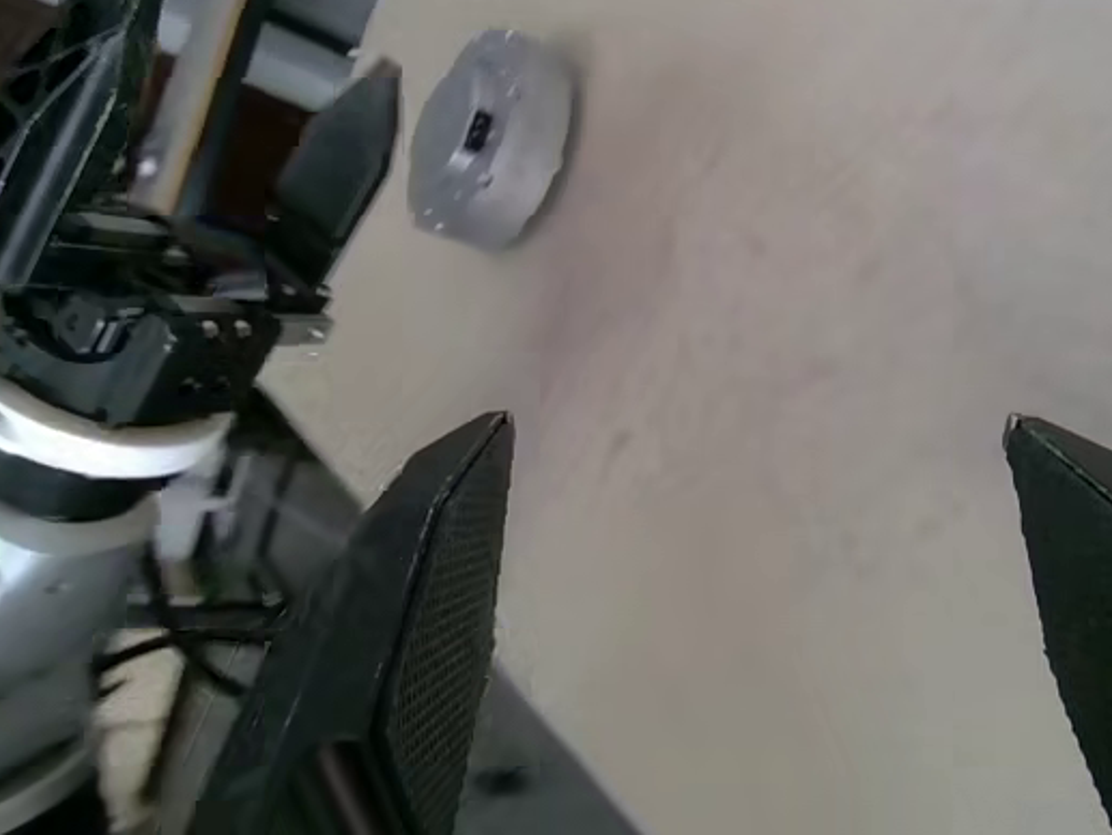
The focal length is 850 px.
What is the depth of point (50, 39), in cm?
18.5
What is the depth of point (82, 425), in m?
0.208
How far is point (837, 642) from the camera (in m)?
0.196
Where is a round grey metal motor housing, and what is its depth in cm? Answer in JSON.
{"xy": [493, 138], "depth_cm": 34.5}
